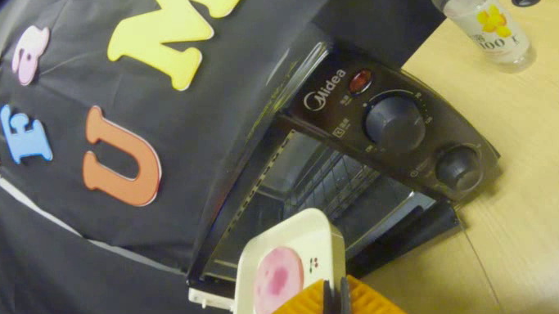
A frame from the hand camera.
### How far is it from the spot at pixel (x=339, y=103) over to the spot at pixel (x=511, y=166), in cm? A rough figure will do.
Best guess: 18 cm.

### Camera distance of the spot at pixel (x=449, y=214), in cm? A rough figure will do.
Estimated at 20 cm.

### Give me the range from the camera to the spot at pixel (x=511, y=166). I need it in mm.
172 mm.

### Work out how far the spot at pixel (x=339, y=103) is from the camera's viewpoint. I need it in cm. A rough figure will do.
It's about 15 cm away.

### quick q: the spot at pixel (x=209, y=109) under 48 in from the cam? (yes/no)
Yes

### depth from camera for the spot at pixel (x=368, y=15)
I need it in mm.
Approximately 436 mm.

